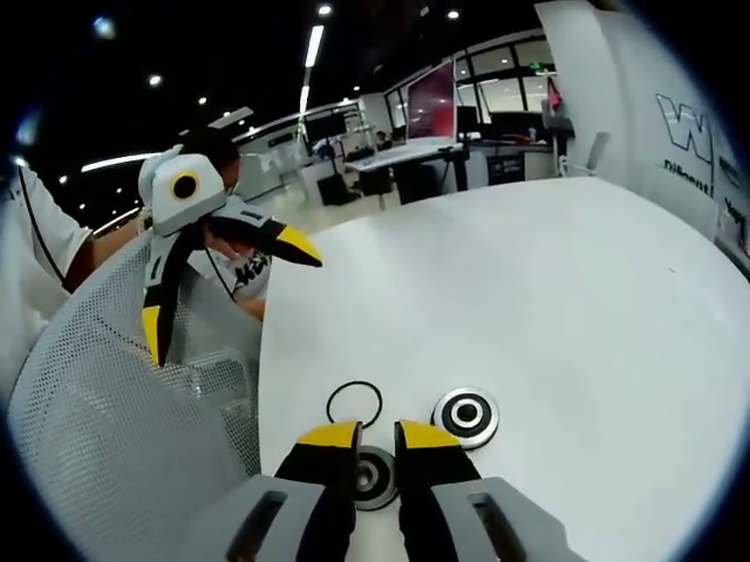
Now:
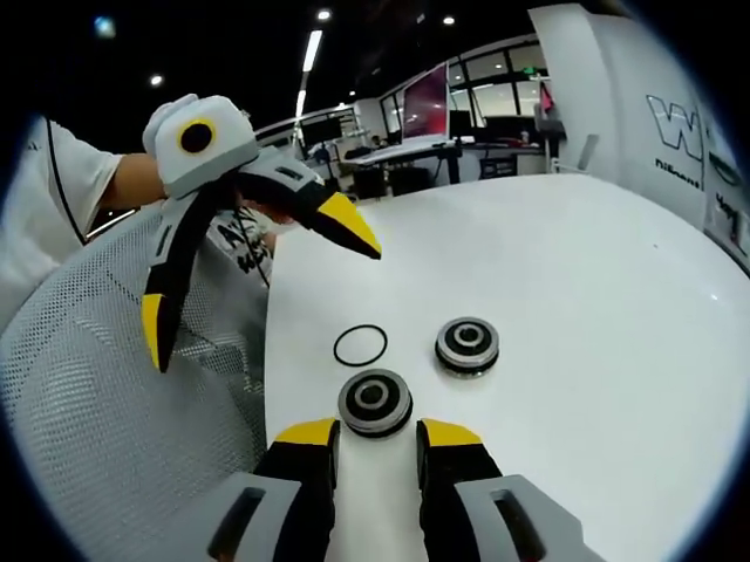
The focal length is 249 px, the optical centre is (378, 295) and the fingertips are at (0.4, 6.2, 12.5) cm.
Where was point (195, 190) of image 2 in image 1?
[178, 230]
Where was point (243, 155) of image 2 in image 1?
[216, 202]
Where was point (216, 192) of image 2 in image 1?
[192, 233]
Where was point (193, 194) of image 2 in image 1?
[177, 233]
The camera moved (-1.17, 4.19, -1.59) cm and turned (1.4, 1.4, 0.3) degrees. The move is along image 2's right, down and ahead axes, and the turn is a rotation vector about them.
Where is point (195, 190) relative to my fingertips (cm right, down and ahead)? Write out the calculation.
Same point in image 1: (178, 230)
Lens distortion: too large to triangulate
Depth ≈ 13.7 cm
Right of the camera ≈ -13.9 cm
Down from the camera ≈ -8.0 cm
From the fingertips = (right, down, depth) - fingertips = (-13.9, -8.0, 13.7) - (0.4, 6.2, 12.5) = (-14.3, -14.2, 1.2) cm
Between the fingers? no
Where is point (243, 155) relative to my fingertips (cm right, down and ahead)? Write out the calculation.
Same point in image 1: (216, 202)
Lens distortion: too large to triangulate
Depth ≈ 13.9 cm
Right of the camera ≈ -9.8 cm
Down from the camera ≈ -10.2 cm
From the fingertips = (right, down, depth) - fingertips = (-9.8, -10.2, 13.9) - (0.4, 6.2, 12.5) = (-10.2, -16.4, 1.4) cm
Between the fingers? no
